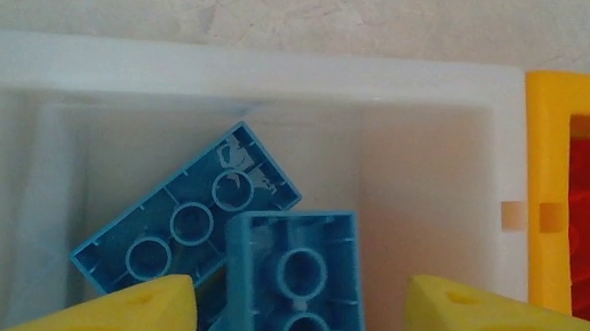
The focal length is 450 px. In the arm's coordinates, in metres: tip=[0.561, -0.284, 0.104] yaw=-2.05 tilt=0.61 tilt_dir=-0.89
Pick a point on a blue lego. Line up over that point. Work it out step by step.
Blue lego: at (293, 311)
Spot straight below the gripper: (288, 287)
Offset right in the picture ≈ 0.001 m
Offset up in the picture ≈ -0.005 m
Picture right, in the arm's axes = (cos(yaw), sin(yaw)) = (cos(-2.05), sin(-2.05)) = (-0.461, -0.887)
Picture up, in the arm's axes = (-sin(yaw), cos(yaw)) = (0.887, -0.461)
Move = offset right × picture right + offset up × picture up = 0.001 × (-0.461, -0.887) + (-0.005) × (0.887, -0.461) = (-0.005, 0.001) m
Target = tip + move = (0.561, -0.284) + (-0.005, 0.001) = (0.556, -0.283) m
Length of the move = √((-0.005)² + 0.001²) = 0.005 m
Lined up to begin with (within 0.02 m)? 0.005 < 0.02, so yes
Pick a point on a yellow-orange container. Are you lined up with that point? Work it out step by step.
Yellow-orange container: at (543, 151)
Spot straight below the gripper: (288, 287)
Offset right in the picture ≈ 0.056 m
Offset up in the picture ≈ 0.030 m
Picture right, in the arm's axes = (cos(yaw), sin(yaw)) = (cos(-2.05), sin(-2.05)) = (-0.461, -0.887)
Picture up, in the arm's axes = (-sin(yaw), cos(yaw)) = (0.887, -0.461)
Move = offset right × picture right + offset up × picture up = 0.056 × (-0.461, -0.887) + 0.030 × (0.887, -0.461) = (0.001, -0.064) m
Target = tip + move = (0.561, -0.284) + (0.001, -0.064) = (0.562, -0.348) m
Length of the move = √(0.001² + (-0.064)²) = 0.064 m
Lined up (within 0.02 m)? 0.064 ≥ 0.02, so no
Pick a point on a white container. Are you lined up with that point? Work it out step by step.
White container: at (223, 59)
Spot straight below the gripper: (288, 287)
Offset right in the picture ≈ -0.017 m
Offset up in the picture ≈ 0.048 m
Picture right, in the arm's axes = (cos(yaw), sin(yaw)) = (cos(-2.05), sin(-2.05)) = (-0.461, -0.887)
Picture up, in the arm's axes = (-sin(yaw), cos(yaw)) = (0.887, -0.461)
Move = offset right × picture right + offset up × picture up = -0.017 × (-0.461, -0.887) + 0.048 × (0.887, -0.461) = (0.050, -0.007) m
Target = tip + move = (0.561, -0.284) + (0.050, -0.007) = (0.611, -0.291) m
Length of the move = √(0.050² + (-0.007)²) = 0.050 m
Lined up (within 0.02 m)? 0.050 ≥ 0.02, so no
